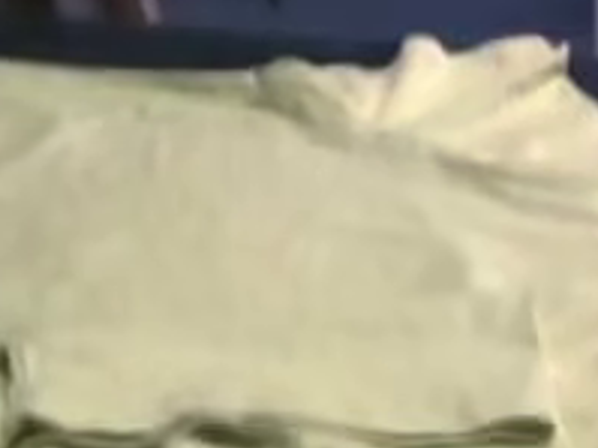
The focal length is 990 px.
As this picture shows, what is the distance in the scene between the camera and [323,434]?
0.312 metres

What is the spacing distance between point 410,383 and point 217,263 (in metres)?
0.116

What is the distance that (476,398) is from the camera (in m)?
0.321

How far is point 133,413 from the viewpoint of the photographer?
331 millimetres

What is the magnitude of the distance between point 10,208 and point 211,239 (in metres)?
0.102

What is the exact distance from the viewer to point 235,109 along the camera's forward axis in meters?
0.551

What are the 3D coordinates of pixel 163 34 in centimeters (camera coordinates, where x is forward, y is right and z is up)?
(67.7, -8.1, 11.7)

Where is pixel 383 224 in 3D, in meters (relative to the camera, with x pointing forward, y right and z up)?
(0.429, 0.037, 0.000)

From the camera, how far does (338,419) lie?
1.043 ft

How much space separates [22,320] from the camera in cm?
39.3

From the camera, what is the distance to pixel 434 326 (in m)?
0.360

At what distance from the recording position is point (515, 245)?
1.318 feet

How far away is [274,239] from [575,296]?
0.132 meters

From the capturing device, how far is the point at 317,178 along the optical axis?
47.1 centimetres

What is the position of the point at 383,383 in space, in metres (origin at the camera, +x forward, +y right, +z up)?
(0.334, 0.029, -0.054)
